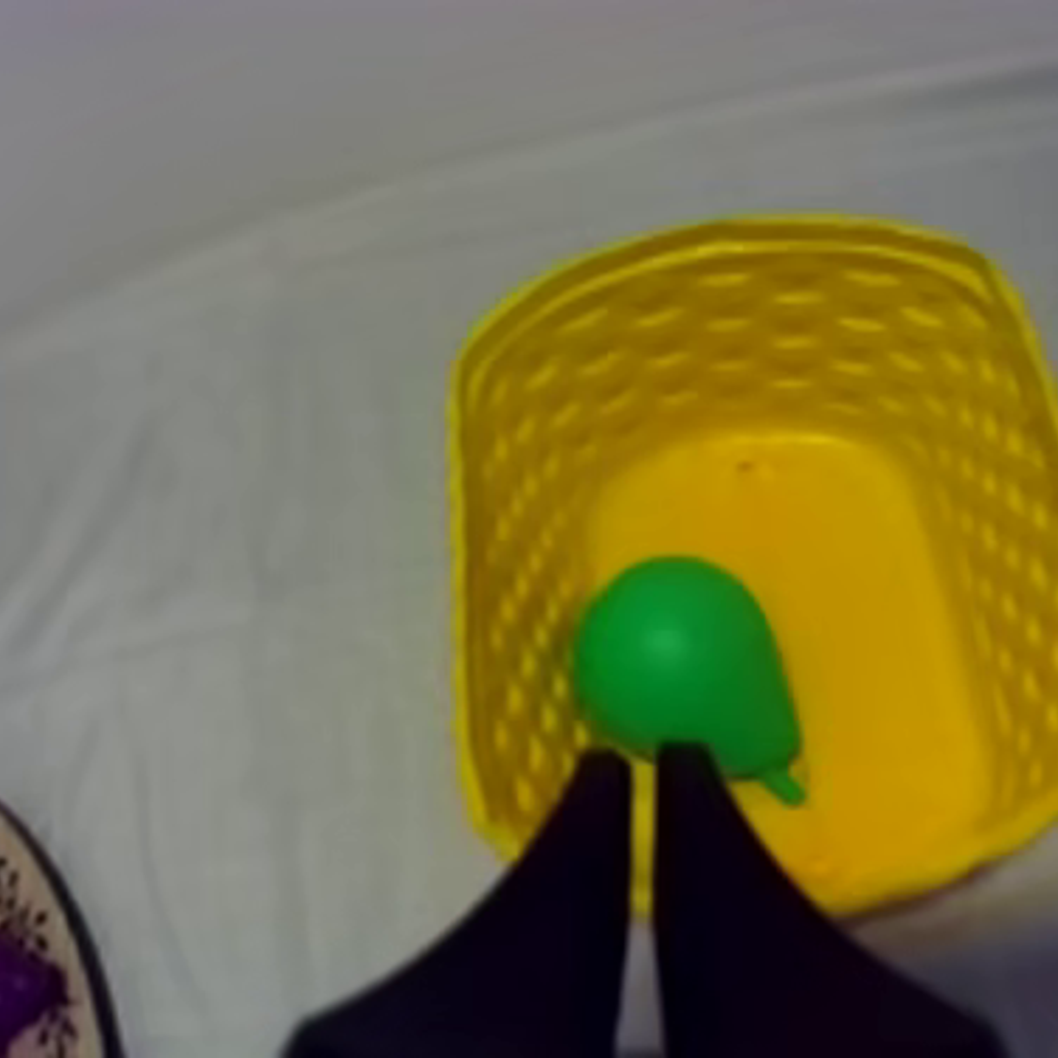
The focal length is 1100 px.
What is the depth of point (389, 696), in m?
0.387
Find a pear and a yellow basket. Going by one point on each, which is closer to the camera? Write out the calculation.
Pear: at (679, 662), depth ~ 31.8 cm
Yellow basket: at (778, 237), depth ~ 35.3 cm
Depths: 31.8 < 35.3
Closer: pear
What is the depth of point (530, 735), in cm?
31.5
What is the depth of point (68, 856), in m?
0.362
